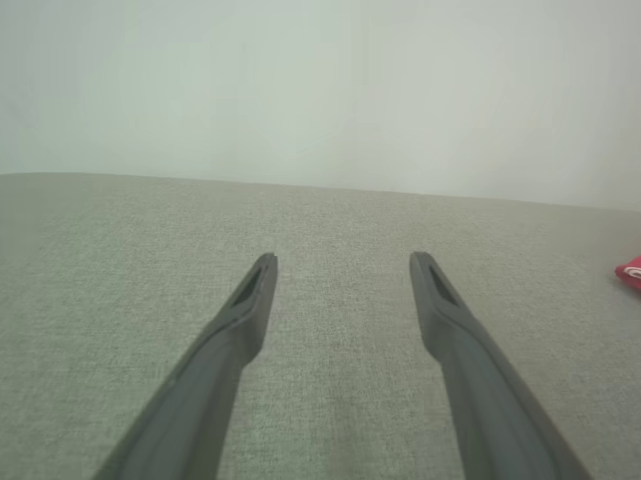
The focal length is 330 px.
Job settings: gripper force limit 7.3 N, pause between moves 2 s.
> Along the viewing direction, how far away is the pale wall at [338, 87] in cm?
From the viewpoint of this photo, the pale wall at [338, 87] is 48.8 cm away.
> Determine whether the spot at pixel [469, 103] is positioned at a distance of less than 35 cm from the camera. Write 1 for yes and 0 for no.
0
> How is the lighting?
The lighting is soft and fairly even, with a slightly dim look and a faint greenish tint.
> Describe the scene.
Two dark gripper fingers reach over a mostly empty grey-green textured surface, with a plain pale wall behind it. A red item with a whitish detail is partly visible at the right edge.
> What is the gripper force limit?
7.3 N
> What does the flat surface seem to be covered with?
Fabric or carpet-like material
